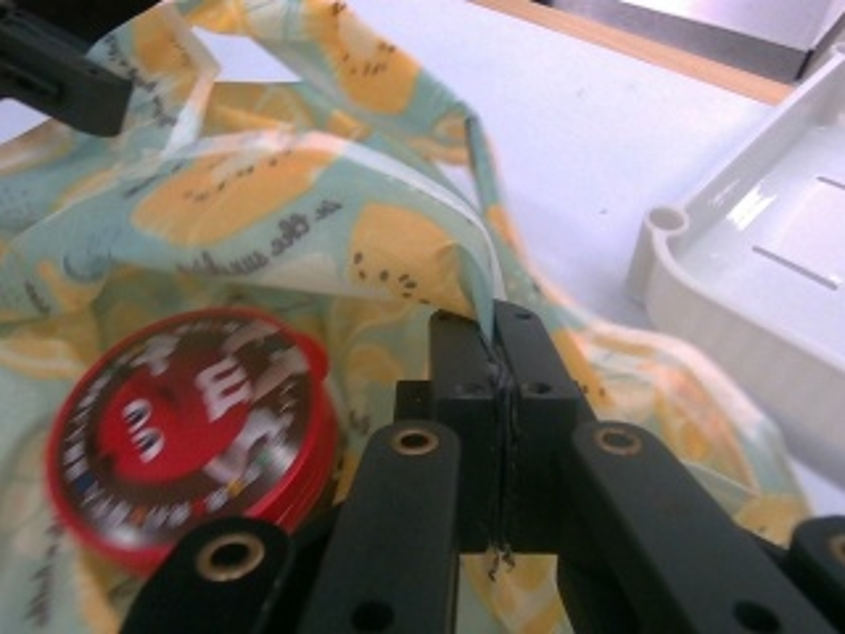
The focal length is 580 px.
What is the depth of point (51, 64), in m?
0.176
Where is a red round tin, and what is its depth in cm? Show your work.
Location: (196, 423)
Edges: (47, 482), (325, 391)
Apparent size = √((325 − 47)² + (482 − 391)²) = 293 px
Actual size ≈ 6.2 cm
Depth = focal length × actual size ÷ apparent size = 580 × 6.2 ÷ 293 = 12.3 cm
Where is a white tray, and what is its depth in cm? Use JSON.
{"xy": [825, 278], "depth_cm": 23.5}
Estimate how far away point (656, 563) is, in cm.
5.0
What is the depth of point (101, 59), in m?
0.184
